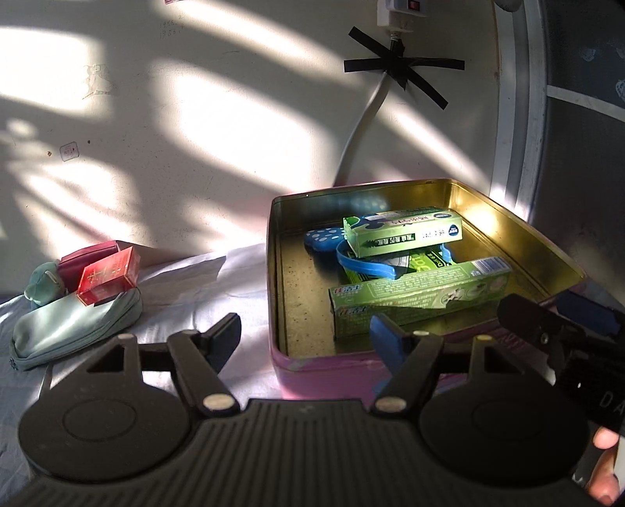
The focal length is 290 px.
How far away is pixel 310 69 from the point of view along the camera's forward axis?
0.343 m

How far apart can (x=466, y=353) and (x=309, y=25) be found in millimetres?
411

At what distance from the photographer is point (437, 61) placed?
368mm

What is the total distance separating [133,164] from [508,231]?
51.8cm

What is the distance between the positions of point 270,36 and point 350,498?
0.426 m

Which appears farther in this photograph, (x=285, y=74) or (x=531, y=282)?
(x=285, y=74)

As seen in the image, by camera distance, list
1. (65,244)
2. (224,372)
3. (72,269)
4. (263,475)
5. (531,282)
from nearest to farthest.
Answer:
(263,475)
(224,372)
(531,282)
(72,269)
(65,244)

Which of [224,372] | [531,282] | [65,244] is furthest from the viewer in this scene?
[65,244]

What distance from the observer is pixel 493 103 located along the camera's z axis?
1.407ft

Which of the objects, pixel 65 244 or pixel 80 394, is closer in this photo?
pixel 80 394

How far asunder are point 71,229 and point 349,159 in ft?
1.512

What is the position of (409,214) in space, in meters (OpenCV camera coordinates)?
(0.125, -0.043, 0.328)

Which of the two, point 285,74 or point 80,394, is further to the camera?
point 285,74

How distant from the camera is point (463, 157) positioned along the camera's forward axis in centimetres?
47.6

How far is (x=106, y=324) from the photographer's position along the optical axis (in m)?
0.272

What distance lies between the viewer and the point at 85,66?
0.250 m

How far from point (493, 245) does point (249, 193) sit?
36.1cm

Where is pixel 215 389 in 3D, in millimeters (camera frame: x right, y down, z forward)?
(-23, 35, 66)

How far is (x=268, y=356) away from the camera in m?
0.255

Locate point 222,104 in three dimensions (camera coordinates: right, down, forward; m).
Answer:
(-0.109, -0.194, 0.341)

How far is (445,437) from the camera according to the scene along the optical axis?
0.046 meters

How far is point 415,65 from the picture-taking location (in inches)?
14.40

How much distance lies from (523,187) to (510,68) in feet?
0.816
